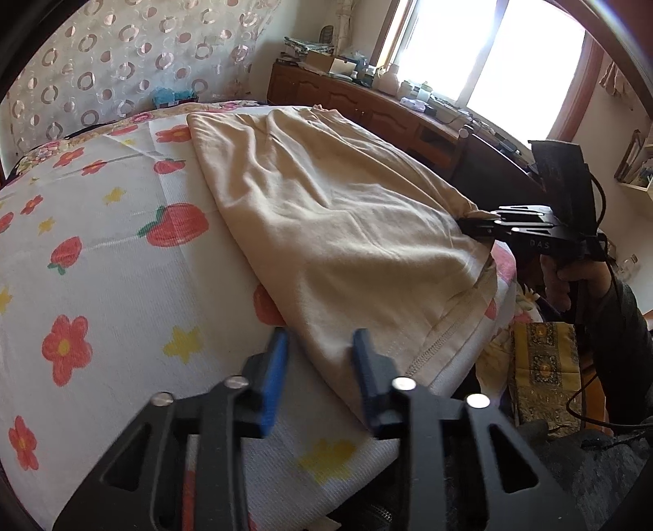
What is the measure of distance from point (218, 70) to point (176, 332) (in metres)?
2.124

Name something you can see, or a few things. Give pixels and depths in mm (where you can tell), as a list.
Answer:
- wooden sideboard [367, 102]: 1182 mm
- flower-print bed cover [102, 253]
- beige garment [327, 213]: 164 mm

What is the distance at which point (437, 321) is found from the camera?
15.4 cm

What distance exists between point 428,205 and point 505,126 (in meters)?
1.565

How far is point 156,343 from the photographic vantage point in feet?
0.343

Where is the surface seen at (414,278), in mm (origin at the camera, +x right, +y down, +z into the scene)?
(60, 2, 154)

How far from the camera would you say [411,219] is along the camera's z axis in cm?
17.7

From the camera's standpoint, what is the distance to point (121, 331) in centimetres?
10.0

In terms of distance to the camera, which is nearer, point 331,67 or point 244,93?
point 331,67

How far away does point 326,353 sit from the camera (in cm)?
11.2

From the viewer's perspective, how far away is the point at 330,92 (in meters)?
1.322

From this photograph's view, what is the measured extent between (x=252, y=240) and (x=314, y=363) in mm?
79

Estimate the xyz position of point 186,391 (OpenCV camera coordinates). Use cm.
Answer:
(-6.2, 5.4, 9.6)

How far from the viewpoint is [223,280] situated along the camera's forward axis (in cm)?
13.9

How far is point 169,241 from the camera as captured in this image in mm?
145

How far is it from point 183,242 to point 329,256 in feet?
0.317

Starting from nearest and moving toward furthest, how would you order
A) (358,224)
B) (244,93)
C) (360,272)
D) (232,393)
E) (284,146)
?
(232,393), (360,272), (358,224), (284,146), (244,93)

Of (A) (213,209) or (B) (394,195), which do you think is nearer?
(A) (213,209)
